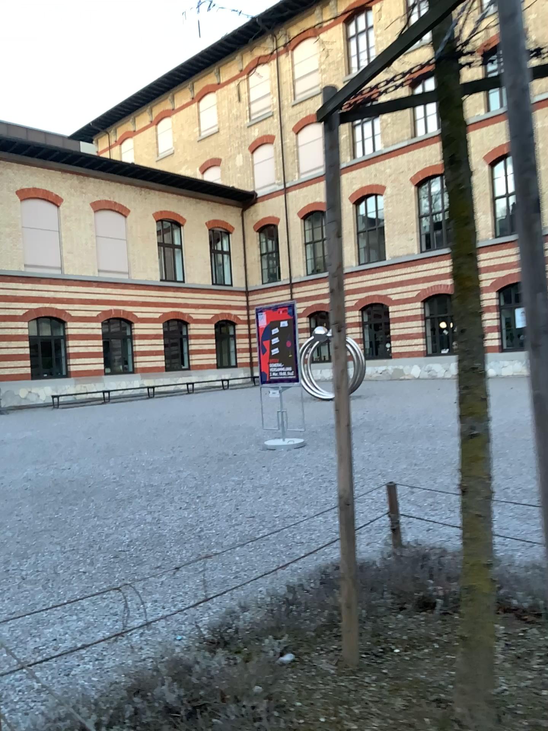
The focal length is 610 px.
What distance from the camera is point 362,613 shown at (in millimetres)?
3152

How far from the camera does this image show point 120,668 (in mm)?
2816

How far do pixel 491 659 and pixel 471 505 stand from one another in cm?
60

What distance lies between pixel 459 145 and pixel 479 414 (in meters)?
0.94

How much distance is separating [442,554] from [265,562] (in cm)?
143

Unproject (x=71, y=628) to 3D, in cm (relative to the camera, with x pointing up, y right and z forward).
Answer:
(-156, -116, 351)

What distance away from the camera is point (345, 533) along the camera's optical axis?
108 inches

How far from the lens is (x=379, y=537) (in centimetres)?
415

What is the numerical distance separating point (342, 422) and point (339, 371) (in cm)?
25

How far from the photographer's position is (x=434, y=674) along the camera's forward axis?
260 cm

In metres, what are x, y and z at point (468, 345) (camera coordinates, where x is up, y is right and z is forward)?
(0.04, 0.67, 2.08)

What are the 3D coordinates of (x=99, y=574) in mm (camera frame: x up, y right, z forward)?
(-1579, -1261, 4430)

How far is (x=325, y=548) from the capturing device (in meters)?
4.20

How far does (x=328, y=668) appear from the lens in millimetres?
2621

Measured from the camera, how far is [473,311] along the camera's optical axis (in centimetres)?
210

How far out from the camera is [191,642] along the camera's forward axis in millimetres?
2865
